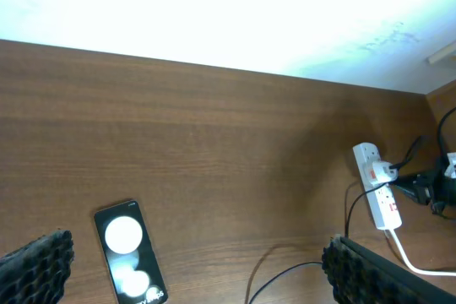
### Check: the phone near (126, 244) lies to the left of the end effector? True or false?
true

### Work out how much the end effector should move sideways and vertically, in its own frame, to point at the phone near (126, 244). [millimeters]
left 122 mm, down 244 mm

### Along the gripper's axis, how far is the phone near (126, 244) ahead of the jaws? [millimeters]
249 mm

